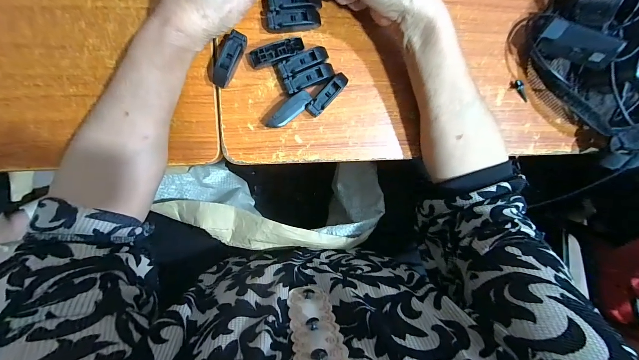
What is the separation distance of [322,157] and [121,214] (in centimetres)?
20.2

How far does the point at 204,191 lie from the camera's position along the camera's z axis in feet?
1.406

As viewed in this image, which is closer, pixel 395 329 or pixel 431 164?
pixel 395 329

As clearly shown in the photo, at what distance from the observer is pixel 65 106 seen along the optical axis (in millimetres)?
275

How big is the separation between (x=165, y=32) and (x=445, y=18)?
0.796ft

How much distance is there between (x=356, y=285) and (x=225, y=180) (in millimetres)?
297

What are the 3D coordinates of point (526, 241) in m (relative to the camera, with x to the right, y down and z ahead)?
(0.179, 0.053, 0.239)

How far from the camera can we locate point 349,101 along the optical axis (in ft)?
1.023

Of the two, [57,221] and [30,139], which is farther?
[30,139]

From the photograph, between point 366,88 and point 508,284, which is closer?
point 508,284

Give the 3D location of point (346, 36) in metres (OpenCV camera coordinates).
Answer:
(0.030, -0.159, 0.306)

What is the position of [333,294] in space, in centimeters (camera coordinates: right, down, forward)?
(1.3, 11.0, 26.6)

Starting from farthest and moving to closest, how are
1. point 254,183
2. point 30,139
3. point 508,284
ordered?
1. point 254,183
2. point 30,139
3. point 508,284

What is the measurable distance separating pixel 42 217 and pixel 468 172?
1.266 ft

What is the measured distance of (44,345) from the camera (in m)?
0.173

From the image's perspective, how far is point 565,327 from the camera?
6.98 inches

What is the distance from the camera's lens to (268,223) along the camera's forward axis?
33.7cm

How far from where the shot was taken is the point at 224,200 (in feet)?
1.456

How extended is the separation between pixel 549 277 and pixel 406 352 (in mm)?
123

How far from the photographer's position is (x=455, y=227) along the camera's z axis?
0.293 meters

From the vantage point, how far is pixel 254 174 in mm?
641

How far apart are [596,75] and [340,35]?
30.4 cm

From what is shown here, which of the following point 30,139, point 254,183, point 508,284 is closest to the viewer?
point 508,284
